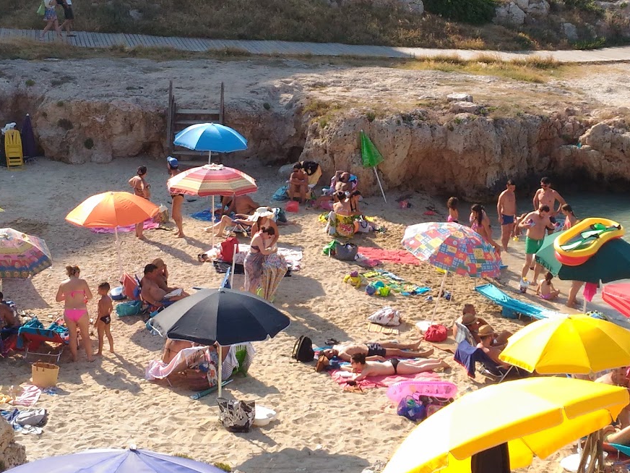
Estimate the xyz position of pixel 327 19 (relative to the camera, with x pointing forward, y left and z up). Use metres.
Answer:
(29.69, -0.35, 6.12)

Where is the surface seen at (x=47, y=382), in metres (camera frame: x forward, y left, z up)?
(12.91, 3.17, -1.72)

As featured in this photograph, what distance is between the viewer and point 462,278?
57.7 ft

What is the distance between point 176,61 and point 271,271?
37.7 feet

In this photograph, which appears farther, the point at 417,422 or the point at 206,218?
the point at 206,218

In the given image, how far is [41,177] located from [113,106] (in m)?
2.19

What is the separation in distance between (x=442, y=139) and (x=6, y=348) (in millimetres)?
10881

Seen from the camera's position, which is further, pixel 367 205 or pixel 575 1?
pixel 575 1

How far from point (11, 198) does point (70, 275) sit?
7.01m

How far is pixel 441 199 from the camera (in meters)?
22.0

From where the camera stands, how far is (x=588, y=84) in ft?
84.0

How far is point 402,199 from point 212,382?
368 inches

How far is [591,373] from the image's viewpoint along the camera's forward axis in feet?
41.6

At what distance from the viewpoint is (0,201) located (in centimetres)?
1965

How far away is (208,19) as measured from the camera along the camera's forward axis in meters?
29.1

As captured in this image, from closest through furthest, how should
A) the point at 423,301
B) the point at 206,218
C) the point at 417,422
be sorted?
the point at 417,422 < the point at 423,301 < the point at 206,218

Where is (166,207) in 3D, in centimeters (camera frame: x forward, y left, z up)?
(1979, 274, 54)

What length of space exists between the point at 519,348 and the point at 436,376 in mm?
2374

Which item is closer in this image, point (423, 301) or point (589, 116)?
point (423, 301)

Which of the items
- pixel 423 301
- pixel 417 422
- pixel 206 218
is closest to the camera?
pixel 417 422

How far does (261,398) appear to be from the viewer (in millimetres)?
12891

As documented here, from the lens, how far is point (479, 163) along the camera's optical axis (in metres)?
22.0

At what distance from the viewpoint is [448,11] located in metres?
30.6
